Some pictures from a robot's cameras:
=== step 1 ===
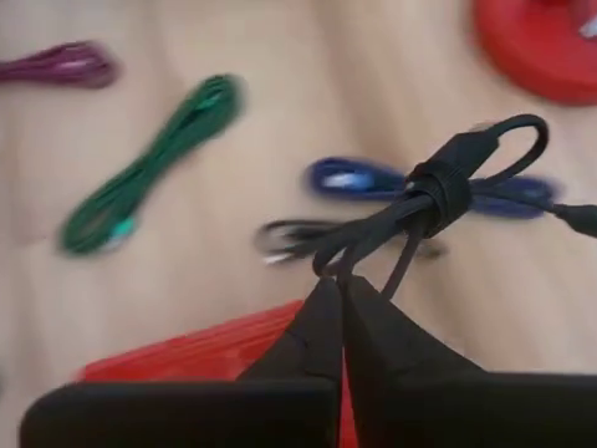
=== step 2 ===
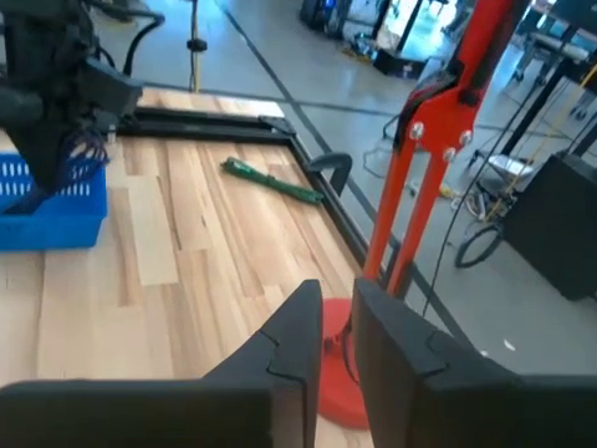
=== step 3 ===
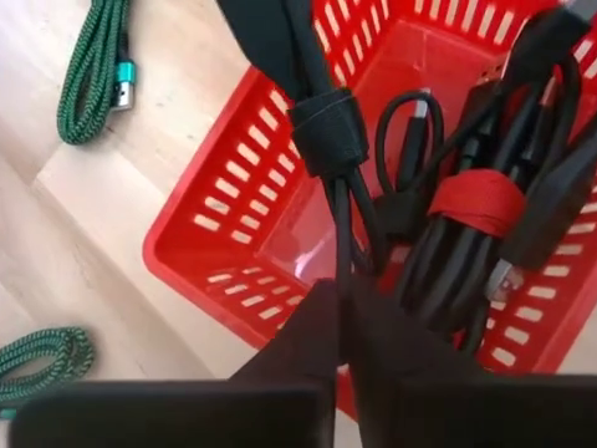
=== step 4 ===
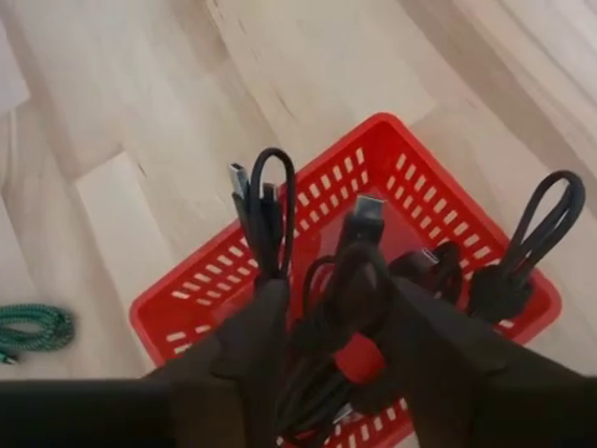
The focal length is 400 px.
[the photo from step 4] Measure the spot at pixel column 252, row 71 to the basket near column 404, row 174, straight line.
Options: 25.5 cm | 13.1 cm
13.1 cm

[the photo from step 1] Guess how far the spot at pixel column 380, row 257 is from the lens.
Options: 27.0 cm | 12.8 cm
27.0 cm

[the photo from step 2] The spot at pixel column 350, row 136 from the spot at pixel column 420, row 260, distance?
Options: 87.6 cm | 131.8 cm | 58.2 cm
131.8 cm

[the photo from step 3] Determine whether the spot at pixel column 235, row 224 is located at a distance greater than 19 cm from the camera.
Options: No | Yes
No

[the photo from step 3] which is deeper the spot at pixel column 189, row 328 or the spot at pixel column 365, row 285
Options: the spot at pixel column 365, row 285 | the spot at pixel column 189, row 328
the spot at pixel column 189, row 328

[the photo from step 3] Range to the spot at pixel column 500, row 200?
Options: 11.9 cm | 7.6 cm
11.9 cm

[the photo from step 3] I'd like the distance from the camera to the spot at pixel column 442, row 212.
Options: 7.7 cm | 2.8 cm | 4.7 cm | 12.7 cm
12.7 cm

